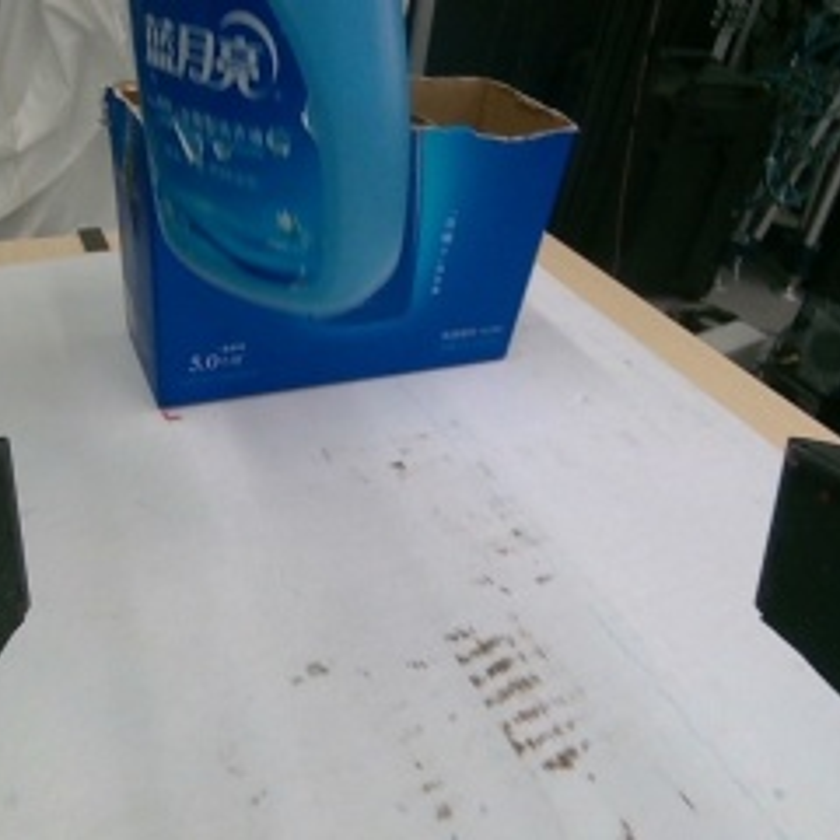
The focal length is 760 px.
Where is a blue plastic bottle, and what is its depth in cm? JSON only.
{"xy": [274, 78], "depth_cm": 18.3}
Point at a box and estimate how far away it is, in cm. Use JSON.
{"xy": [222, 348], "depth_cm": 44.2}
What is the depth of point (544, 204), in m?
0.462
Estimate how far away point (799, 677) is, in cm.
33.8
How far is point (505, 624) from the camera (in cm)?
34.8
